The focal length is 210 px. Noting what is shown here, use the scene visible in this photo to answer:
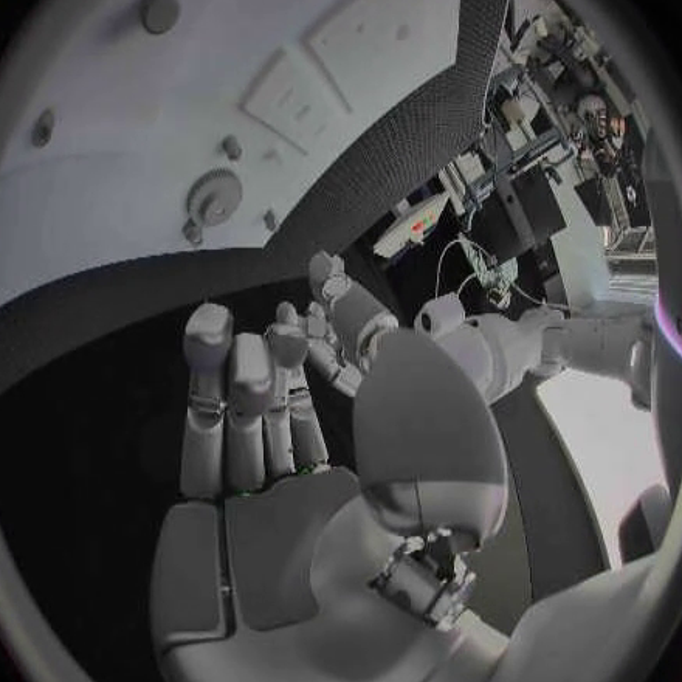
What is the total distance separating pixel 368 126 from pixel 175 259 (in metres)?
0.290

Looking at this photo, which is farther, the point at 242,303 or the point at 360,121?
the point at 242,303

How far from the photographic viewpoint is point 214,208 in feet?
0.556

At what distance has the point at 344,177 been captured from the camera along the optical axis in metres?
0.317

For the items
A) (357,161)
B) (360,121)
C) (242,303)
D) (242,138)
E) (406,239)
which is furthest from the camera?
(406,239)

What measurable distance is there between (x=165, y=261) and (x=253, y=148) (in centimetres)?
15.6

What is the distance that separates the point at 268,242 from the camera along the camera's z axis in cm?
35.3

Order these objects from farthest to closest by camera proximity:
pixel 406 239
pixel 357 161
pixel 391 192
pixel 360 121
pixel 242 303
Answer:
pixel 406 239 → pixel 242 303 → pixel 391 192 → pixel 357 161 → pixel 360 121

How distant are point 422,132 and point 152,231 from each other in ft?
1.396

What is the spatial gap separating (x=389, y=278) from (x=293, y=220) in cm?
246.0

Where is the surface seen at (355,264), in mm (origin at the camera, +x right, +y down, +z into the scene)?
(147, -601, 1993)

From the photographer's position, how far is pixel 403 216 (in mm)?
1173

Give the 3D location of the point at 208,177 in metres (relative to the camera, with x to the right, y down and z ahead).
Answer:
(-0.125, -0.128, 0.152)

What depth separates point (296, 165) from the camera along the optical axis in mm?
222

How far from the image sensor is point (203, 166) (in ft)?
0.458

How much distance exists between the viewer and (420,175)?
465 mm

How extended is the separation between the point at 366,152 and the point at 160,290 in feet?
1.171

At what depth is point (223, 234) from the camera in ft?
0.794

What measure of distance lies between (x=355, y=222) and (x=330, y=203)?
17.4 centimetres

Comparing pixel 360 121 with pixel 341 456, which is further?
pixel 341 456

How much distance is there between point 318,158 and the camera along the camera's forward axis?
0.235m

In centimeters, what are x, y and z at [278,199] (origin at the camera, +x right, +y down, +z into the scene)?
(-8.6, -15.9, 25.8)
